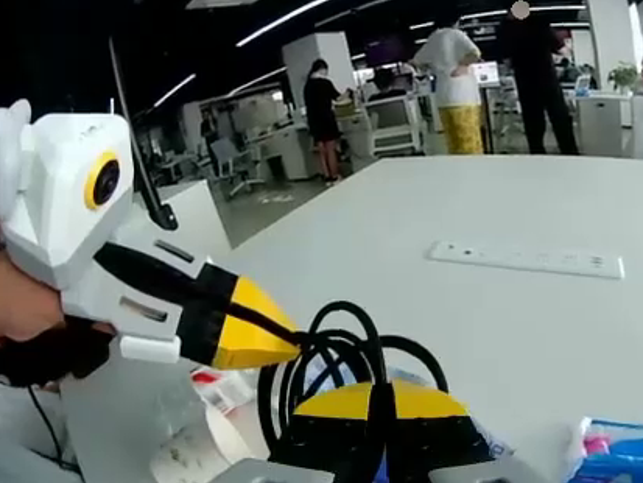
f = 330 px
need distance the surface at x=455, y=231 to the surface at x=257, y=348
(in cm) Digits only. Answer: 46.3
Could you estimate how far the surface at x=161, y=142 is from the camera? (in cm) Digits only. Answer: 539.4
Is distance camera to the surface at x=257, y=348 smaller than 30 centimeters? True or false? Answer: True.
